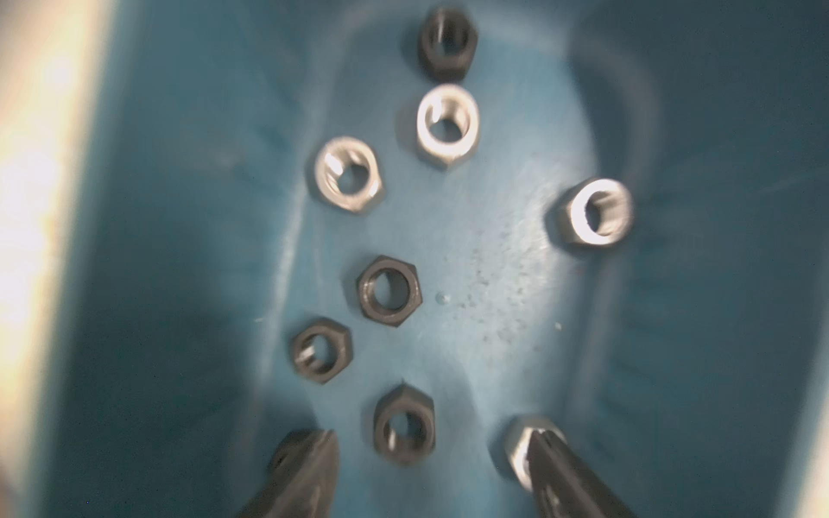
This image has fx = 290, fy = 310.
How far does the hand need to go straight ahead to be even with the silver nut at 447,103? No need to be exact. Tell me briefly. Answer: About 0.06 m along the axis.
what move, relative to the hand itself, reaches the black nut at 447,31
No need to be exact. Reply in plain English. Answer: 0.01 m right, 0.12 m up and 0.07 m forward in the gripper frame.
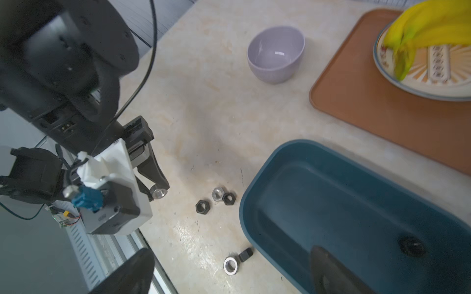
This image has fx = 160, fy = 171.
How far does the hand need to go straight ahead to be even with the silver nut at 218,192? No need to be exact. Tell me briefly. Answer: About 0.20 m along the axis.
what move, relative to the hand itself, reaches the lilac bowl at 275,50
No need to be exact. Reply in plain English. Answer: 0.09 m right, 0.12 m up and 0.37 m forward in the gripper frame.
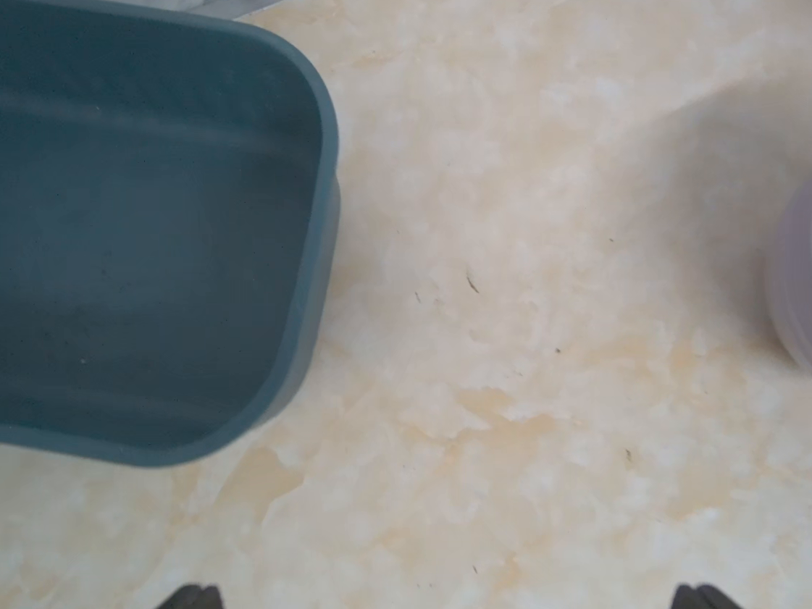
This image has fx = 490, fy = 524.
How far does the hand need to go straight ahead to be even with the teal storage box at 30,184? No need to be exact. Tell me briefly. Answer: About 0.19 m along the axis.
